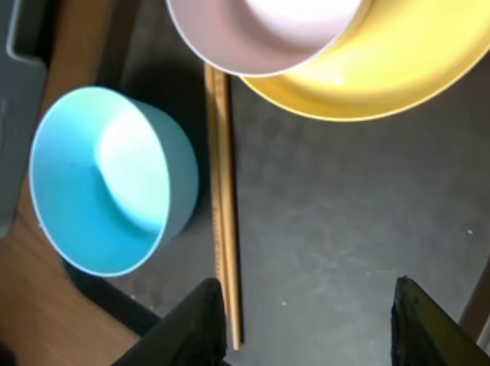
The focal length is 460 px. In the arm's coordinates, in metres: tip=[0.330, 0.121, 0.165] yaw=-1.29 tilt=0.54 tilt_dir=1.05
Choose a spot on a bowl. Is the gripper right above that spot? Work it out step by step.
Bowl: pixel (112, 159)
Going straight down, the gripper lands at: (424, 198)
Gap right in the picture ≈ -0.225 m
Gap up in the picture ≈ 0.015 m
Picture right, in the arm's axes = (cos(yaw), sin(yaw)) = (cos(-1.29), sin(-1.29)) = (0.277, -0.961)
Picture up, in the arm's axes = (-sin(yaw), cos(yaw)) = (0.961, 0.277)
Move = gap right × picture right + gap up × picture up = -0.225 × (0.277, -0.961) + 0.015 × (0.961, 0.277) = (-0.048, 0.220) m
New position = tip + move = (0.330, 0.121) + (-0.048, 0.220) = (0.282, 0.341) m
Distance to move = √((-0.048)² + 0.220²) = 0.225 m
Lined up (within 0.02 m)? 0.225 ≥ 0.02, so no
